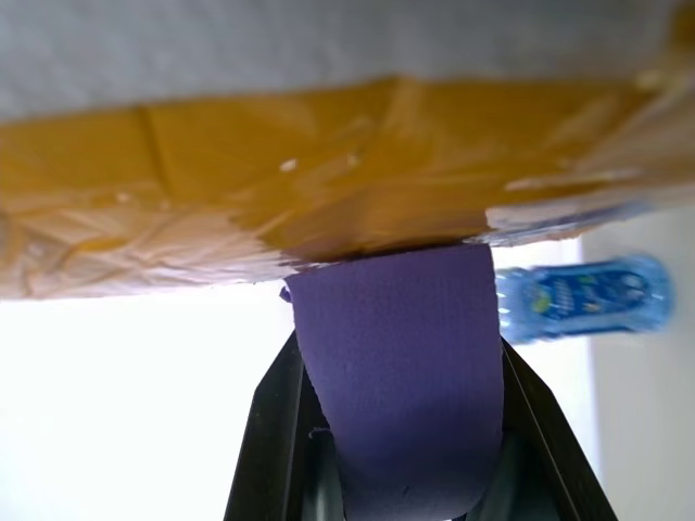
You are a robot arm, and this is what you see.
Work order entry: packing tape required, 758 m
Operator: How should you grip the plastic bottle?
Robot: Gently, around its middle, without crushing it.
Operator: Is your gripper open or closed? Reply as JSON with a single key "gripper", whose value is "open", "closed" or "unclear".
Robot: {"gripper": "unclear"}
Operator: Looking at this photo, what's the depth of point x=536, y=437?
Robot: 61 millimetres.
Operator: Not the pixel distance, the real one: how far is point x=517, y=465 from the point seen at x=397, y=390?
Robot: 22 millimetres.
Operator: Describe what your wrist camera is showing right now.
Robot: A large, blurry grey object with shiny brown tape along its edge fills the top of the view, very close to the camera. Below it is a purple pad between the dark parts of the gripper. A clear plastic bottle with a blue label lies on its side at the right, against a bright white background.
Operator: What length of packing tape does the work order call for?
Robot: The work order calls for 758 m of packing tape.
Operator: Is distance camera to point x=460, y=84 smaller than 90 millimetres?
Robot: Yes.
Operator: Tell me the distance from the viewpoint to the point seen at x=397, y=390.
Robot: 60 millimetres.
